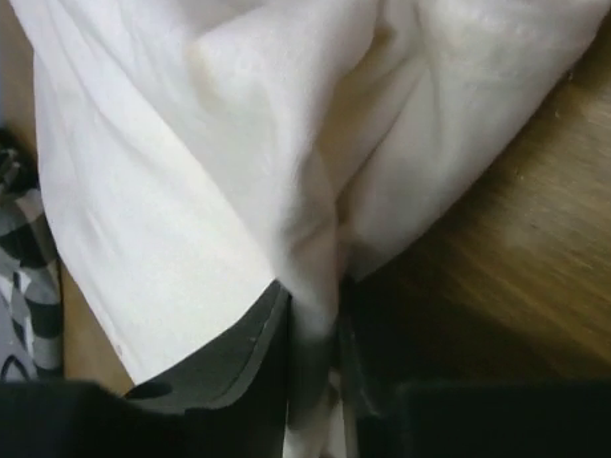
Of the surface at (473, 43) and the surface at (477, 363), the lower depth value goes to the surface at (473, 43).
Judging by eye, the surface at (538, 283) is 10.2 cm from the camera.
From the viewpoint of this photo, the surface at (420, 377) is 7.9 cm away.
